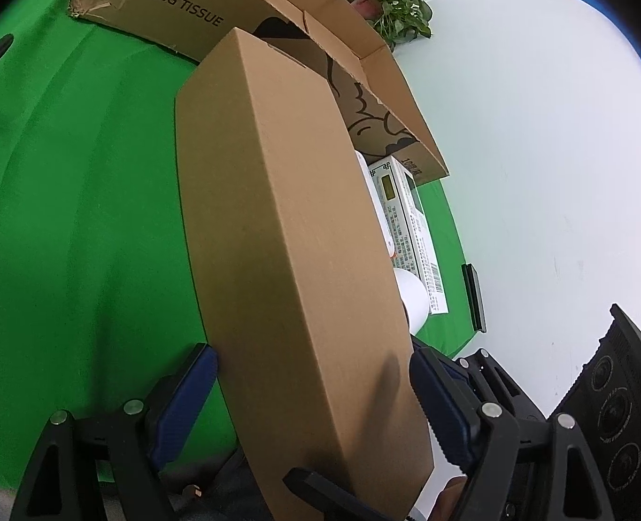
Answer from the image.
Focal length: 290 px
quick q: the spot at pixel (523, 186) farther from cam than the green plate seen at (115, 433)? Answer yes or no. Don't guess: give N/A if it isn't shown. N/A
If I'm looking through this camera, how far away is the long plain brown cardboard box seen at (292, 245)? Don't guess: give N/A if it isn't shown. 3.7 inches
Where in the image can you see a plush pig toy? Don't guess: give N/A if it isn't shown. N/A
